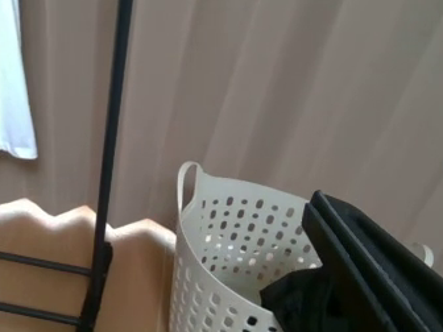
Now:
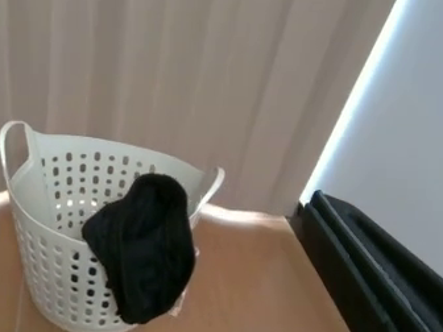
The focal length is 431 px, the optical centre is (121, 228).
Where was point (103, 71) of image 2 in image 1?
[277, 115]
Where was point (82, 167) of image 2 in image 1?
[240, 213]
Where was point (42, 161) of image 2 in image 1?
[203, 203]
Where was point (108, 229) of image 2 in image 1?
[304, 304]
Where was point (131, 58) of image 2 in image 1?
[312, 105]
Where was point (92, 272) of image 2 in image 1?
out of view
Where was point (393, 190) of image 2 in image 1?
out of view
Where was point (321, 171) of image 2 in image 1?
out of view
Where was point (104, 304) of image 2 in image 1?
out of view
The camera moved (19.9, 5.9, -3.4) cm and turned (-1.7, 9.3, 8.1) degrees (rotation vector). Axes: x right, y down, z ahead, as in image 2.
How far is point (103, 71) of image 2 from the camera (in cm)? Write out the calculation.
In image 1: (277, 115)
Lens distortion: small
With the camera's turn undone = (277, 115) rotated by (1.7, -9.3, -8.1) degrees = (185, 91)
Shift in x = 185 - 103 = 82 px
Pixels from centre = 185 - 121 = 64 px
Depth = (focal length * move right - pixels from centre * move ahead) / shift = (431 * 19.9 - 64 * (-3.4)) / 82 = (8576.9 - (-217.6)) / 82 = 8794.5 / 82 = 107.2 cm
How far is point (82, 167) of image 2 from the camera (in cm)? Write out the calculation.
In image 1: (240, 213)
Lens distortion: small
With the camera's turn undone = (240, 213) rotated by (1.7, -9.3, -8.1) degrees = (164, 190)
Shift in x = 164 - 82 = 82 px
Pixels from centre = 164 - 121 = 43 px
Depth = (focal length * move right - pixels from centre * move ahead) / shift = (431 * 19.9 - 43 * (-3.4)) / 82 = (8576.9 - (-146.2)) / 82 = 8723.1 / 82 = 106.4 cm
